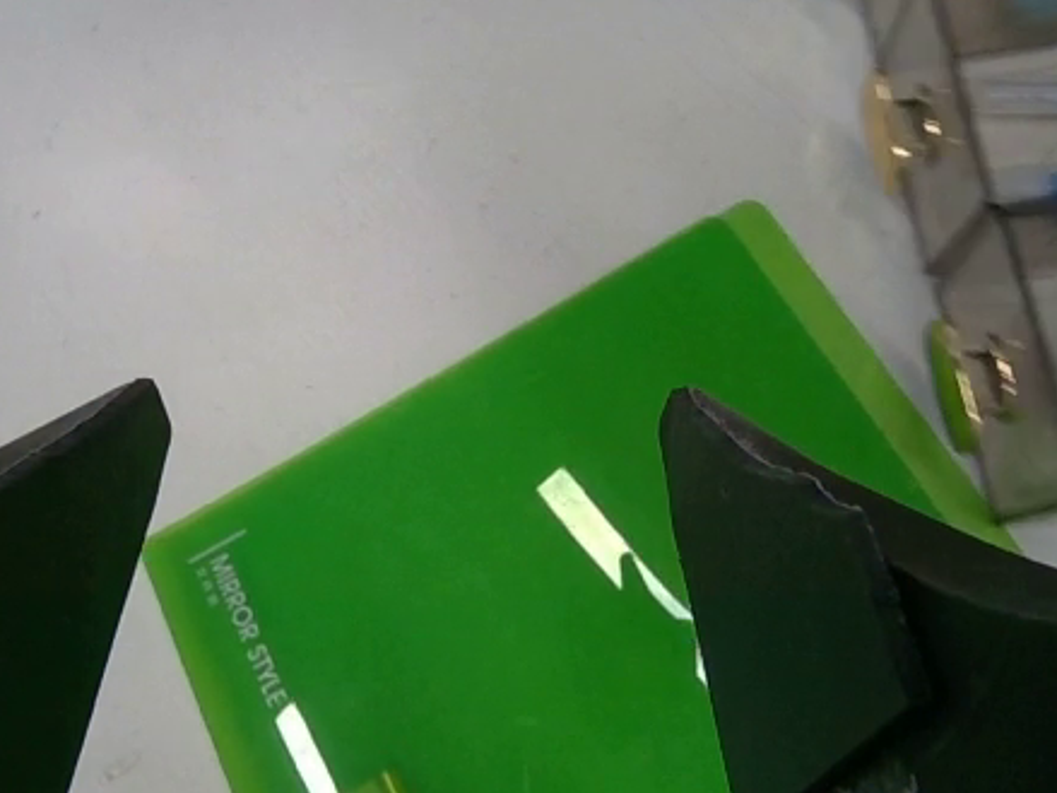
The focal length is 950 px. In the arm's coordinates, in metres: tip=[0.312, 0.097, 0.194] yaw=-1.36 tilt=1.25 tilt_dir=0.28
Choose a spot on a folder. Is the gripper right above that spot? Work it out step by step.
Folder: pixel (571, 678)
Spot straight below the gripper: (535, 537)
Error right in the image ≈ 0.010 m
Error up in the image ≈ -0.043 m
Image right, in the arm's axes = (cos(yaw), sin(yaw)) = (cos(-1.36), sin(-1.36)) = (0.209, -0.978)
Image up, in the arm's axes = (-sin(yaw), cos(yaw)) = (0.978, 0.209)
Move = error right × image right + error up × image up = 0.010 × (0.209, -0.978) + (-0.043) × (0.978, 0.209) = (-0.040, -0.019) m
Goal = tip + move = (0.312, 0.097) + (-0.040, -0.019) = (0.272, 0.078) m
Length of the move = √((-0.040)² + (-0.019)²) = 0.044 m
Lined up (within 0.02 m)? 0.044 ≥ 0.02, so no
